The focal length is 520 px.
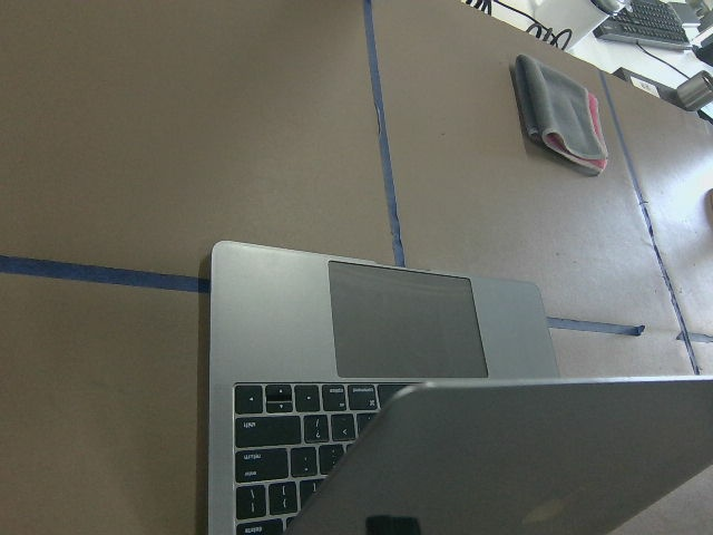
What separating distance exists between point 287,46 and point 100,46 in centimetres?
15.4

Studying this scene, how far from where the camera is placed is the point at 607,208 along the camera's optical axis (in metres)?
0.620

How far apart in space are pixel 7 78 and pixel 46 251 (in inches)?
4.61

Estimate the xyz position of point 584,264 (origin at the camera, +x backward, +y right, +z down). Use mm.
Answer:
(-551, 242, -6)

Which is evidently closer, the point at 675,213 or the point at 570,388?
the point at 570,388

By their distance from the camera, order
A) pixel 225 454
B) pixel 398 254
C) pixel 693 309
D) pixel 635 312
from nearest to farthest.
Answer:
pixel 225 454 < pixel 398 254 < pixel 635 312 < pixel 693 309

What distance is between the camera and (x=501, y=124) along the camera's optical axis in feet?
1.878

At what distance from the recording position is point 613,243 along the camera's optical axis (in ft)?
1.958

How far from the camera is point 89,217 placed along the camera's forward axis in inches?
12.23

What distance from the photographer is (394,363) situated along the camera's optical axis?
0.372 m

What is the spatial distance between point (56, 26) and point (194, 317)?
220mm

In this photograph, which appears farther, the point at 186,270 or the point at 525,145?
the point at 525,145

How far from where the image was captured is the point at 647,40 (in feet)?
3.681

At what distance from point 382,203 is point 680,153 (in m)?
0.604

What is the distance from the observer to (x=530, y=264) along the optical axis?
0.505 m

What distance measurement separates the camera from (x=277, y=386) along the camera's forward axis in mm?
322

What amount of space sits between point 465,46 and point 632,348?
1.243 feet

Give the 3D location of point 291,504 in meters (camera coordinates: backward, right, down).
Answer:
(-0.299, -0.038, 0.135)

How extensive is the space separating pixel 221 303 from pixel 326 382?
85 millimetres

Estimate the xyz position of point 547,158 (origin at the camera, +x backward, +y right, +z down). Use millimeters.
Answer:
(-592, 218, -128)

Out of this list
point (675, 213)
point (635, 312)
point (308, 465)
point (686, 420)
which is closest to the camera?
point (686, 420)

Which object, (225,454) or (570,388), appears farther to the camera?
(225,454)

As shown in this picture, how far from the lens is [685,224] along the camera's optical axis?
2.327ft
